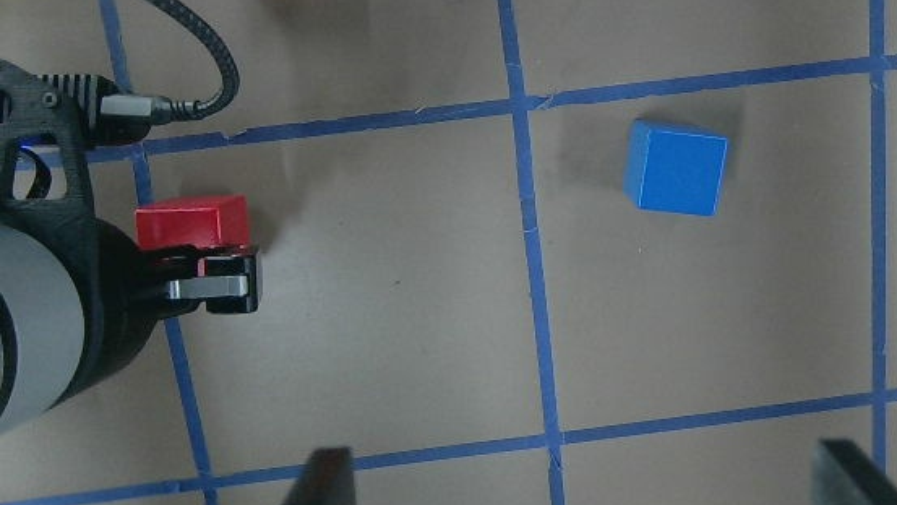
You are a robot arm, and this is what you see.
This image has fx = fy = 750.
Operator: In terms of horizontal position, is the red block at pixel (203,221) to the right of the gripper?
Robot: no
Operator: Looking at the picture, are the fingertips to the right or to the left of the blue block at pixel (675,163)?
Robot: left
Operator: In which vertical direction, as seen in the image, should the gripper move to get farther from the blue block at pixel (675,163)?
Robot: down
